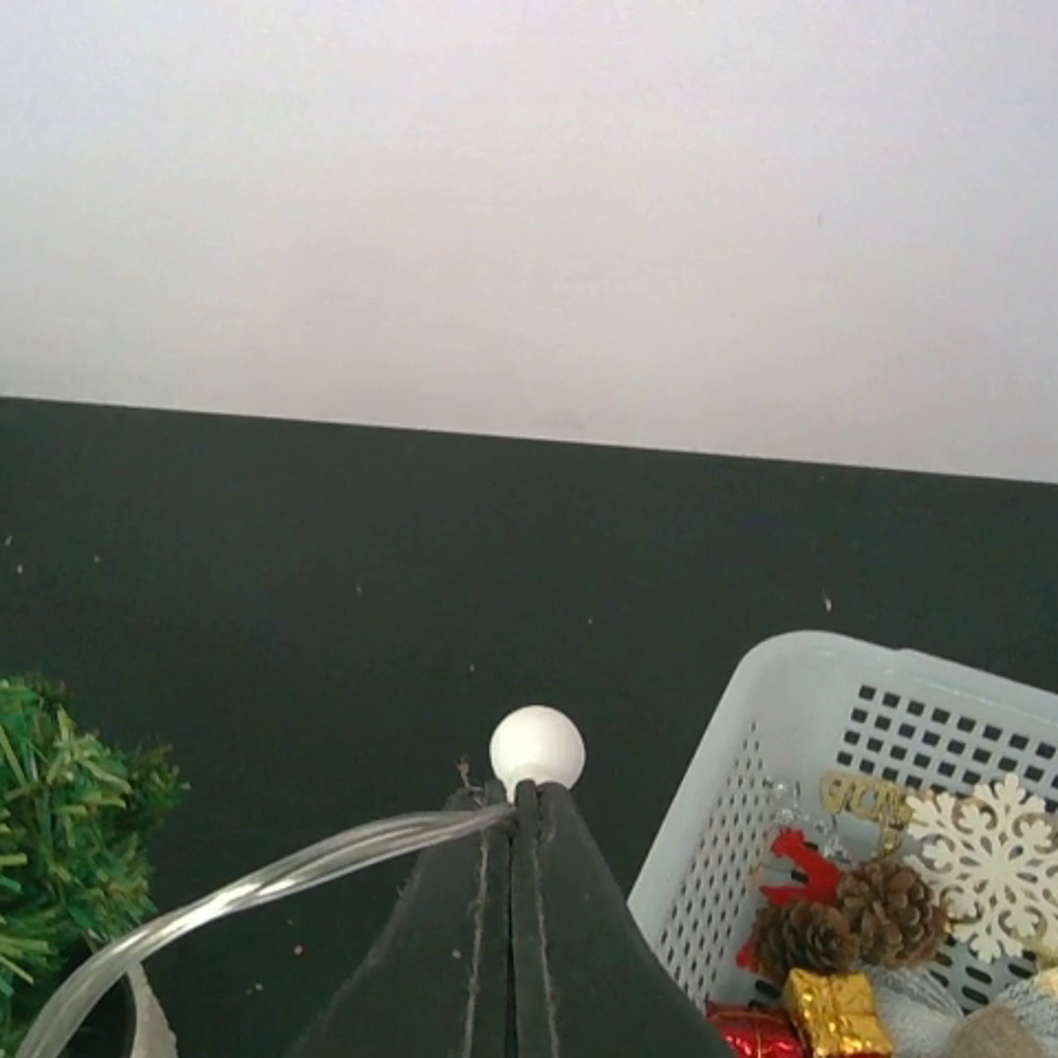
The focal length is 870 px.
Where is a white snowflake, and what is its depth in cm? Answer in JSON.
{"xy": [1012, 869], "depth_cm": 37.4}
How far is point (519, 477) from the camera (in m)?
0.664
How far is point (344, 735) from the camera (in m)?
0.509
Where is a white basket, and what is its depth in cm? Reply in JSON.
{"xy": [816, 704], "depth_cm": 40.0}
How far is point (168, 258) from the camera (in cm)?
66.8
